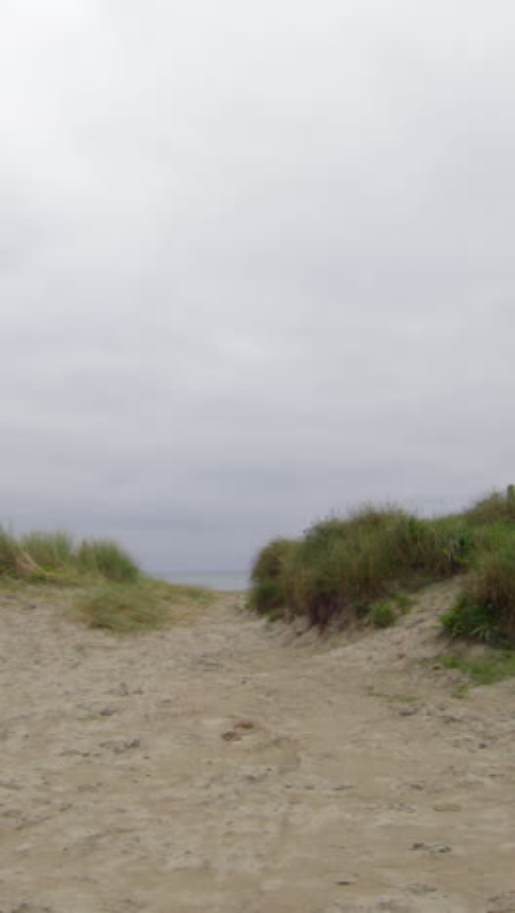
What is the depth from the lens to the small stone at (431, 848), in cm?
297.8
